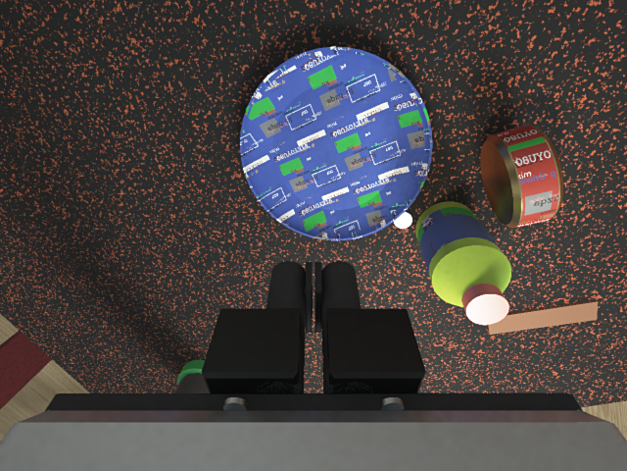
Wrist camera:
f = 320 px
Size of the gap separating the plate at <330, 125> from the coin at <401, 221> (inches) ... 0.7 inches
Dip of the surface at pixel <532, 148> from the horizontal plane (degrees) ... 51°
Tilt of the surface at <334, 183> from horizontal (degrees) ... 0°
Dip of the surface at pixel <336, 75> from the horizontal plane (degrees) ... 28°
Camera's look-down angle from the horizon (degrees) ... 61°
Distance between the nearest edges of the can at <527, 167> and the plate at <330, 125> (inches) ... 1.8 inches
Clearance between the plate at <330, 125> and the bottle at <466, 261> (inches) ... 1.0 inches
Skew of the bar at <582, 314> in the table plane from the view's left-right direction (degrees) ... 19°
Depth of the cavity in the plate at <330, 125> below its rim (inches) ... 0.8 inches
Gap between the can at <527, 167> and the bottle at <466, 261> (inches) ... 0.6 inches
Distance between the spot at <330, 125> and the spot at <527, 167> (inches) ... 6.9 inches
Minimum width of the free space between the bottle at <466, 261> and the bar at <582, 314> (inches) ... 4.4 inches
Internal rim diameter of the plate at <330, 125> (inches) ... 7.2 inches
